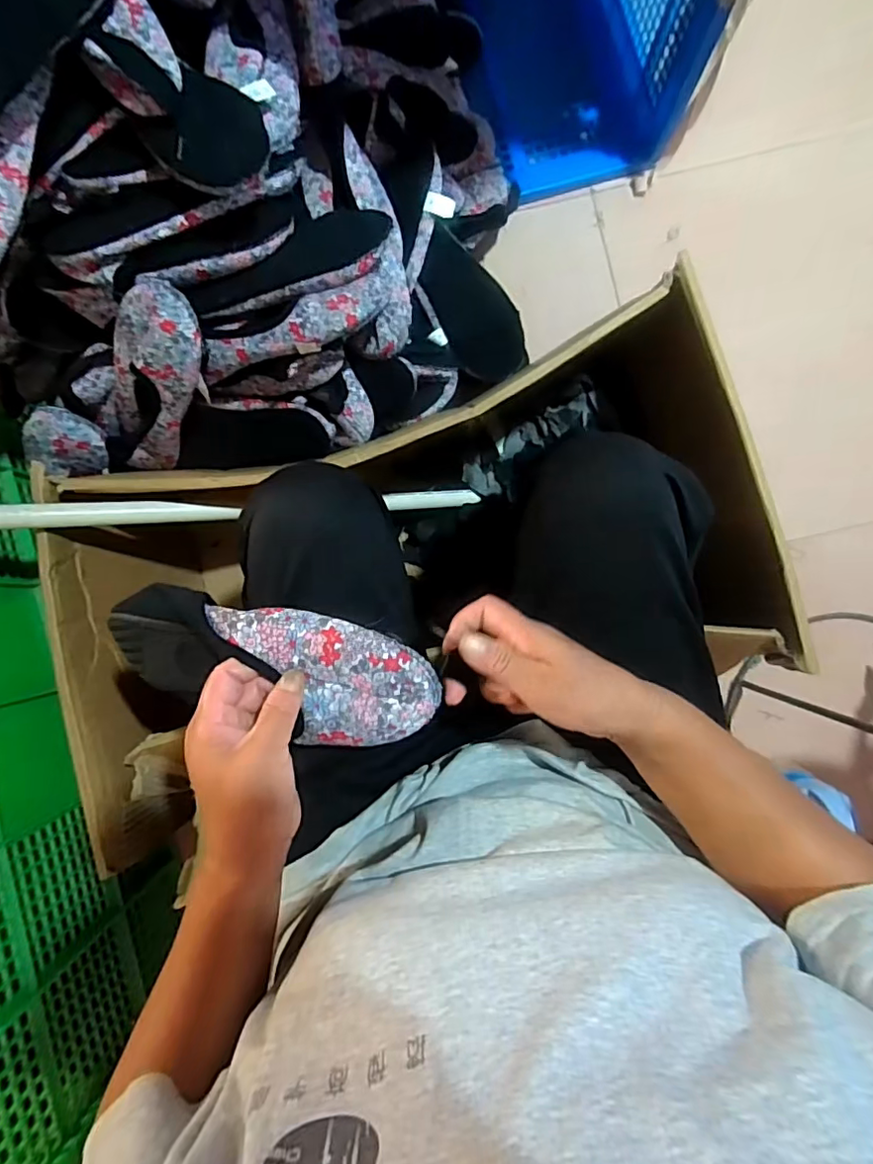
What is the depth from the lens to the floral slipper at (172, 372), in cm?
59.2
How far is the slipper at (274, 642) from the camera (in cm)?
38.2
